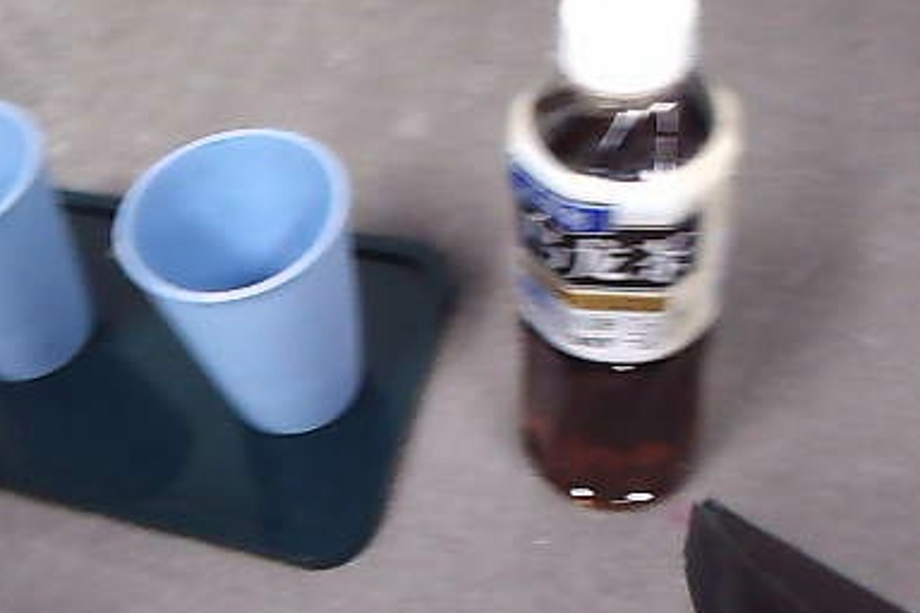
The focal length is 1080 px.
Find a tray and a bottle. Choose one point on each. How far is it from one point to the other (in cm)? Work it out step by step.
Tray: pixel (123, 434), depth ≈ 45.2 cm
Bottle: pixel (624, 147), depth ≈ 27.1 cm
Difference across the image ≈ 18.6 cm
Depth difference = 45.2 - 27.1 = 18.1 cm
Distance = sqrt(difference across the image^2 + depth difference^2) = sqrt(18.6^2 + 18.1^2) = 26.0 cm
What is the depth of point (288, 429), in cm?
43.4
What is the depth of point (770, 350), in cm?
42.9
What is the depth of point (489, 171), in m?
0.515
